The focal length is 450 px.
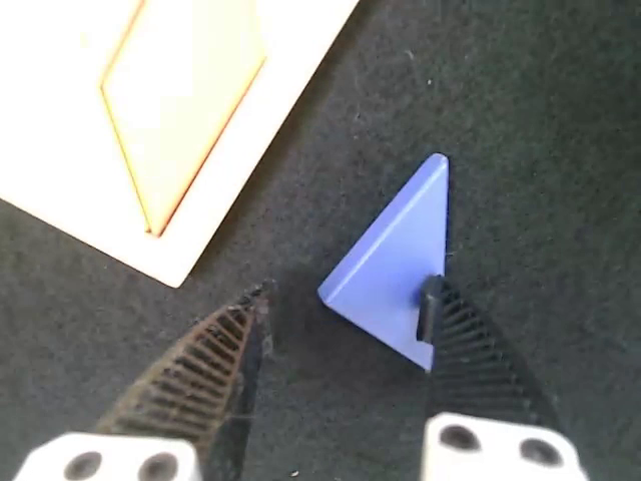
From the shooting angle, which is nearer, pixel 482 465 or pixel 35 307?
pixel 482 465

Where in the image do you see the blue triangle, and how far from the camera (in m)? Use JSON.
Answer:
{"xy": [396, 270], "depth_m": 0.117}

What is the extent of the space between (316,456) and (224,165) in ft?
0.329

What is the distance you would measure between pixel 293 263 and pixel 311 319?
1.9 centimetres

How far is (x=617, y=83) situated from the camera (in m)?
0.108

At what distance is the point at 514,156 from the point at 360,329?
0.062 meters

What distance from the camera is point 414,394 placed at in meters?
0.141

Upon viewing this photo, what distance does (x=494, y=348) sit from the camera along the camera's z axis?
0.098m

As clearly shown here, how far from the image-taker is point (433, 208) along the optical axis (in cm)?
11.3

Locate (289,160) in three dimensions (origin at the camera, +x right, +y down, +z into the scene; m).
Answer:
(-0.006, -0.018, 0.111)

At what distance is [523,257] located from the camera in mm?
124

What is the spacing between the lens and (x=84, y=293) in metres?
0.122

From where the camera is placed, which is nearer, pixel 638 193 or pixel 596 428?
pixel 638 193

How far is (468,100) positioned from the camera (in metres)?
0.108

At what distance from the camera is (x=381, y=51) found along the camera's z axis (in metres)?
0.103

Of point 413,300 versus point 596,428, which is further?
point 596,428

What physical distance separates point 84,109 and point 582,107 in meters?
0.115

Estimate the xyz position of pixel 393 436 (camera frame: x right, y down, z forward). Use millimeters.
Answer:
(25, 65, 147)
